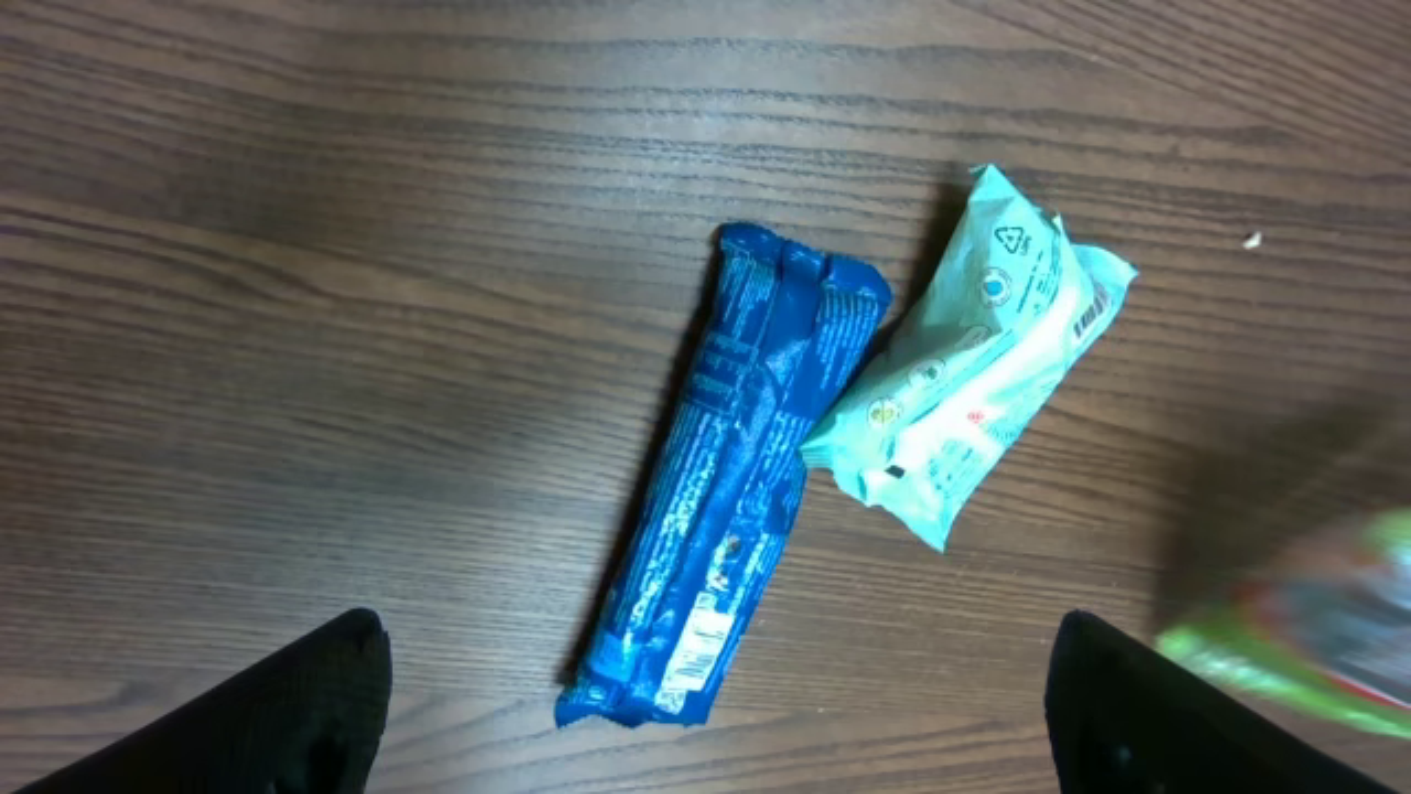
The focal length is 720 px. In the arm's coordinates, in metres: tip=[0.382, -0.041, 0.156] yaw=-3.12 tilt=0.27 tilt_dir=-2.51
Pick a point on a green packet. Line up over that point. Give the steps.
Green packet: pixel (1010, 316)
Going straight down, the gripper lands at: (601, 357)
Gap right in the picture: about 0.128 m
Gap up in the picture: about 0.019 m
Picture right, in the arm's axes = (cos(yaw), sin(yaw)) = (cos(-3.12), sin(-3.12)) = (-1.000, -0.022)
Picture up, in the arm's axes = (-sin(yaw), cos(yaw)) = (0.022, -1.000)
Move = gap right * picture right + gap up * picture up = 0.128 * (-1.000, -0.022) + 0.019 * (0.022, -1.000) = (-0.128, -0.022) m
Target = tip + move = (0.382, -0.041) + (-0.128, -0.022) = (0.254, -0.063) m
Length of the move = sqrt((-0.128)^2 + (-0.022)^2) = 0.130 m
Lined up before the move (within 0.02 m)? 0.130 >= 0.02, so no
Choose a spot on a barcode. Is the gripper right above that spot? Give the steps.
Barcode: pixel (1099, 294)
Going straight down, the gripper lands at: (601, 357)
Gap right in the picture: about 0.172 m
Gap up in the picture: about 0.023 m
Picture right, in the arm's axes = (cos(yaw), sin(yaw)) = (cos(-3.12), sin(-3.12)) = (-1.000, -0.022)
Picture up, in the arm's axes = (-sin(yaw), cos(yaw)) = (0.022, -1.000)
Move = gap right * picture right + gap up * picture up = 0.172 * (-1.000, -0.022) + 0.023 * (0.022, -1.000) = (-0.171, -0.027) m
Target = tip + move = (0.382, -0.041) + (-0.171, -0.027) = (0.211, -0.068) m
Length of the move = sqrt((-0.171)^2 + (-0.027)^2) = 0.173 m
Lined up (within 0.02 m)? 0.173 >= 0.02, so no
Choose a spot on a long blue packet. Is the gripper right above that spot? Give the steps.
Long blue packet: pixel (801, 296)
Going straight down, the gripper lands at: (601, 357)
Gap right in the picture: about 0.065 m
Gap up in the picture: about 0.023 m
Picture right, in the arm's axes = (cos(yaw), sin(yaw)) = (cos(-3.12), sin(-3.12)) = (-1.000, -0.022)
Picture up, in the arm's axes = (-sin(yaw), cos(yaw)) = (0.022, -1.000)
Move = gap right * picture right + gap up * picture up = 0.065 * (-1.000, -0.022) + 0.023 * (0.022, -1.000) = (-0.064, -0.024) m
Target = tip + move = (0.382, -0.041) + (-0.064, -0.024) = (0.318, -0.065) m
Length of the move = sqrt((-0.064)^2 + (-0.024)^2) = 0.068 m
Lined up (within 0.02 m)? 0.068 >= 0.02, so no
